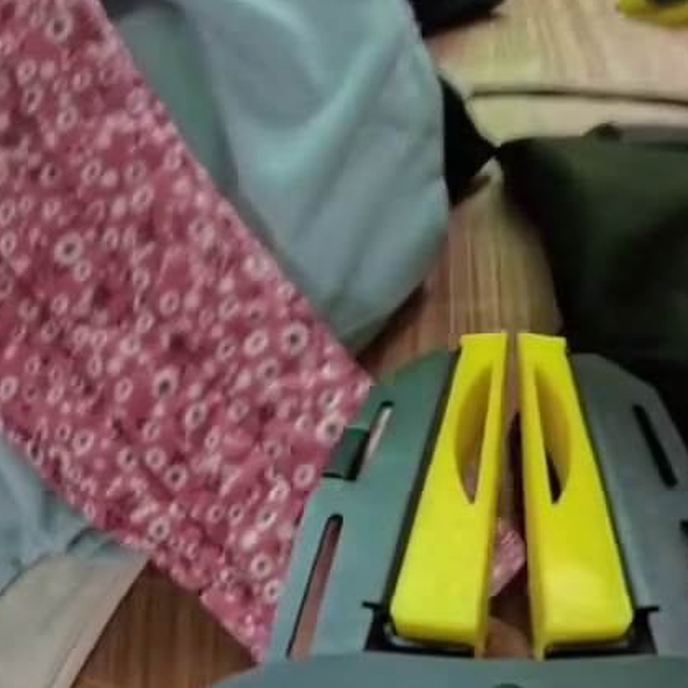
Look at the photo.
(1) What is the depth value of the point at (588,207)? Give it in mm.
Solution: about 212 millimetres
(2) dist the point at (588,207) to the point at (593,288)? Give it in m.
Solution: about 0.049 metres
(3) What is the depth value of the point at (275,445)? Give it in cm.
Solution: about 19.4 centimetres
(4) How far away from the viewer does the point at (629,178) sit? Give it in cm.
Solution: about 21.4 centimetres
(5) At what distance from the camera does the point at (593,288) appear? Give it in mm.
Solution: about 198 millimetres
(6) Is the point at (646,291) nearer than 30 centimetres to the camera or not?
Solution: yes
